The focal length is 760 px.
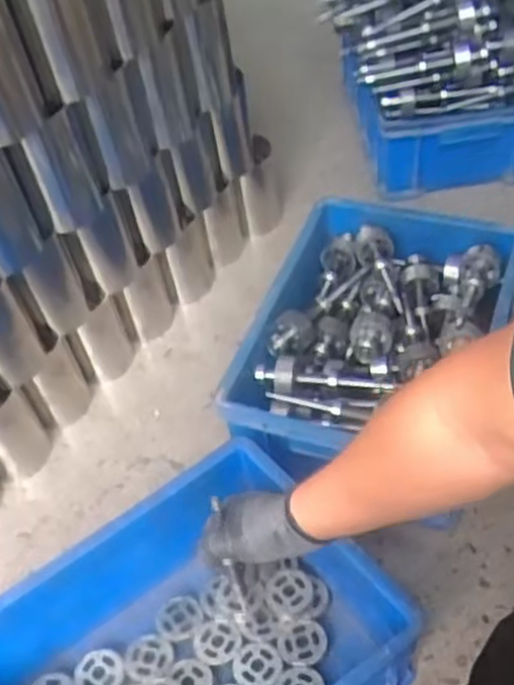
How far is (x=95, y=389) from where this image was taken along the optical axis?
3.562 feet

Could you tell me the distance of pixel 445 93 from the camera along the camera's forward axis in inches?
46.09

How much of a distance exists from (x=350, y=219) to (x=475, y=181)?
0.31 metres

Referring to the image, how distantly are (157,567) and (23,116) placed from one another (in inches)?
19.35

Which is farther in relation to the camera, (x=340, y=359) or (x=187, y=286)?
(x=187, y=286)

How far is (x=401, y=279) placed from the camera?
3.348 feet

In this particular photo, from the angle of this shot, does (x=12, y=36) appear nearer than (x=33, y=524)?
Yes

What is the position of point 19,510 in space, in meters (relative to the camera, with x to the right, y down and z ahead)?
(-0.300, 0.215, 0.982)

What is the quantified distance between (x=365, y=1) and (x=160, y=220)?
45.1 cm

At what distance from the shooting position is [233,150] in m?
1.16

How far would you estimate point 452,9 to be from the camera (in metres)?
1.10

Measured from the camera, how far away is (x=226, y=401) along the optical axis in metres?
0.88

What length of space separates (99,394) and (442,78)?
67.3 cm

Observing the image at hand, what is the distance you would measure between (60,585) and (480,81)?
0.90 metres

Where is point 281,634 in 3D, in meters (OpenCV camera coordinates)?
(0.025, 0.316, 0.794)

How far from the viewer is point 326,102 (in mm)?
1493

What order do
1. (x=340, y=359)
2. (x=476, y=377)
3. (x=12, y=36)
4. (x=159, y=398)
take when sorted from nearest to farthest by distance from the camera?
(x=476, y=377), (x=12, y=36), (x=340, y=359), (x=159, y=398)

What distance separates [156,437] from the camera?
3.397ft

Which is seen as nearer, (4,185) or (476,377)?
(476,377)

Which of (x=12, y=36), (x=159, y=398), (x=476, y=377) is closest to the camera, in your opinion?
(x=476, y=377)

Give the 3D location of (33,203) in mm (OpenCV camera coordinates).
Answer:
(-238, -146, 881)

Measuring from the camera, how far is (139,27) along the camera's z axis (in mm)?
911

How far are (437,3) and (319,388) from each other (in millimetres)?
584
